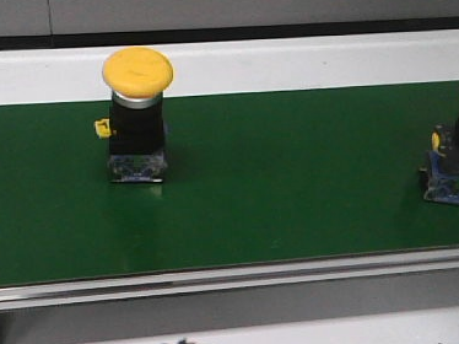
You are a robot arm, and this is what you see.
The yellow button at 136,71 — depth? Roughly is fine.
That's 13 inches.

